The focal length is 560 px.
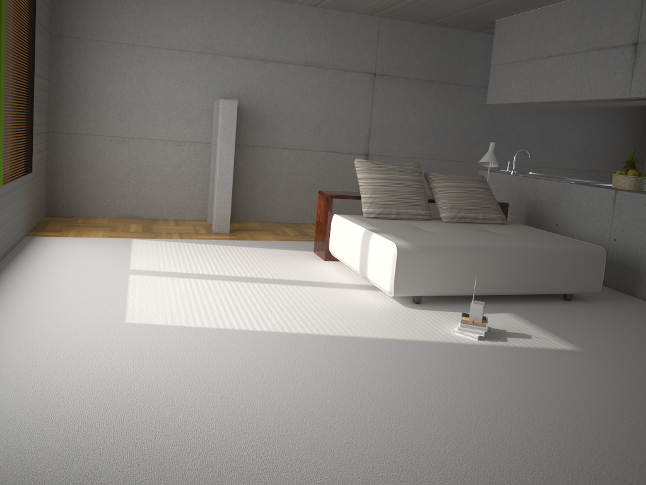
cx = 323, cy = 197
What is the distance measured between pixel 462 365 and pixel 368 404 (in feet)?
2.83

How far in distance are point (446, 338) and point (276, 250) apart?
9.26 feet

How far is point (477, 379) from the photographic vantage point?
10.7 feet

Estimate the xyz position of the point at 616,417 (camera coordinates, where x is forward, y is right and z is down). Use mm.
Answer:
(2908, 1531, 1145)

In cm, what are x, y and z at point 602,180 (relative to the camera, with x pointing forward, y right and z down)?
(1001, 501, -31)

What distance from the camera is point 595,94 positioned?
613 centimetres

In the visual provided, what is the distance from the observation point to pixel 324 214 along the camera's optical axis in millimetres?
6044

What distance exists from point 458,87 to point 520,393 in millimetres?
6526

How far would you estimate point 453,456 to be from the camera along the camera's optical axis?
2418mm

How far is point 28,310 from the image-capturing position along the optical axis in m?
3.77

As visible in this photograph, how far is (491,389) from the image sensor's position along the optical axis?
123 inches

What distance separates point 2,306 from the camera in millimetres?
3804

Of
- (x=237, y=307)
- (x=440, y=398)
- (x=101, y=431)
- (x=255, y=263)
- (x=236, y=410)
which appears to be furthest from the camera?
(x=255, y=263)

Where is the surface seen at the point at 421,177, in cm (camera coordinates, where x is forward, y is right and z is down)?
(611, 108, -22)

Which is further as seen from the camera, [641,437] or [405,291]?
[405,291]

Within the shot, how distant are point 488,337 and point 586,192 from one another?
3.01 m

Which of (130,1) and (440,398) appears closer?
(440,398)

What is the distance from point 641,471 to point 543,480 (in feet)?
1.62

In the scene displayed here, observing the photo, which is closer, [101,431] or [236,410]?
[101,431]

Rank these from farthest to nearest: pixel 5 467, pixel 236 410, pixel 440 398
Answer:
pixel 440 398, pixel 236 410, pixel 5 467

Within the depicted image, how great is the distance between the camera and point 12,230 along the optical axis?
533 cm

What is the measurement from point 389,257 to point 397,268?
11cm

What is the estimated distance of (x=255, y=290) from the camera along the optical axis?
4.68 metres
